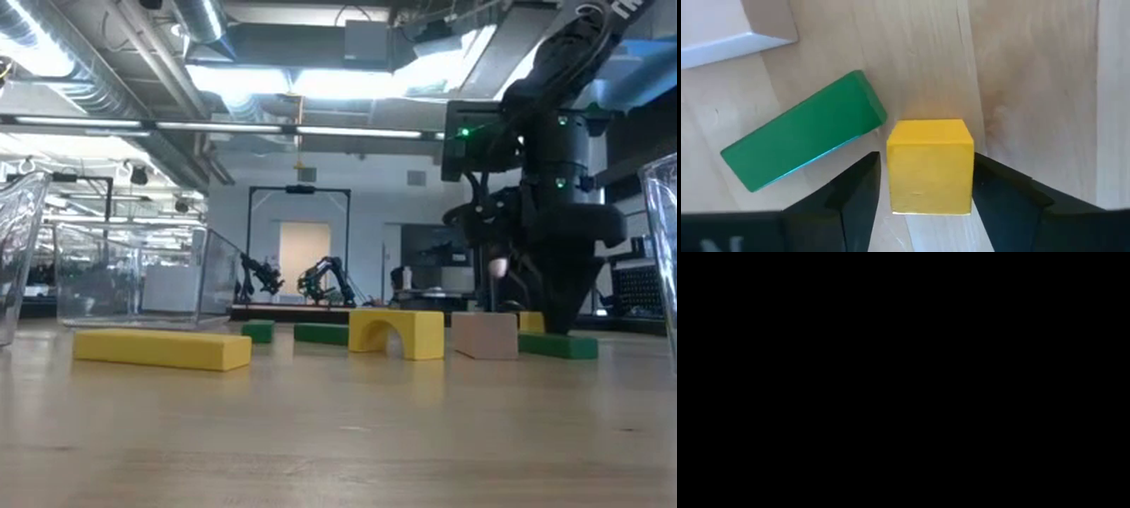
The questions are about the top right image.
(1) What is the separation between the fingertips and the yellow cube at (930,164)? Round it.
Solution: Roughly 0.03 meters
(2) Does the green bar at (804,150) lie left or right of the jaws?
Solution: Left
